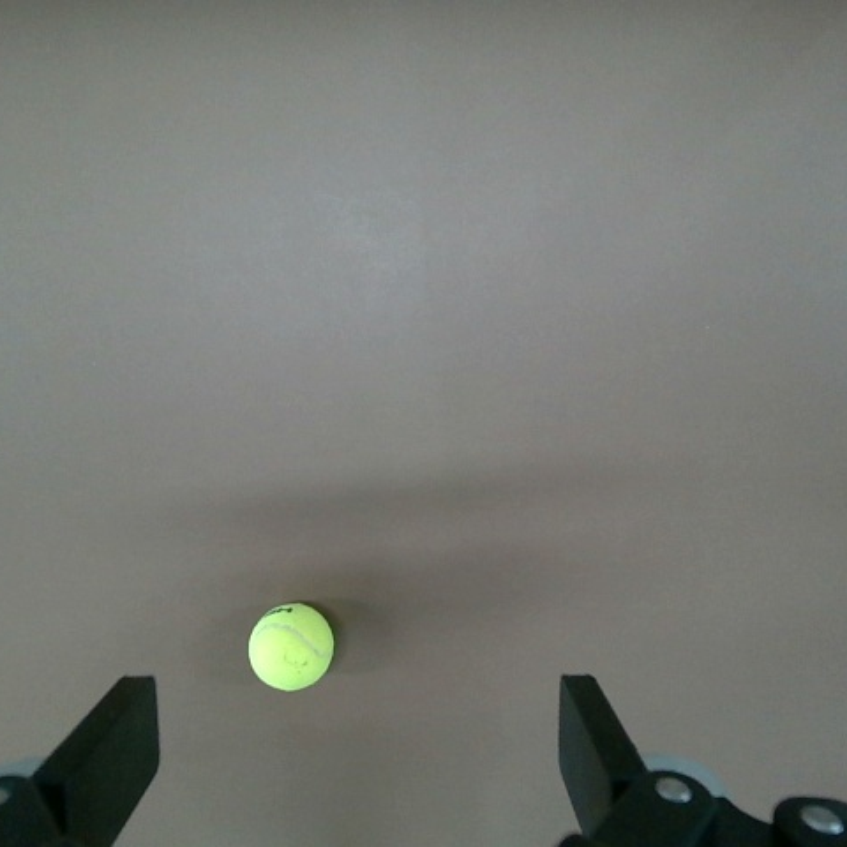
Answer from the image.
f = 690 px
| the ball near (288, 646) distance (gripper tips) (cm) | 42 |
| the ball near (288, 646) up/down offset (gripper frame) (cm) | down 15 |
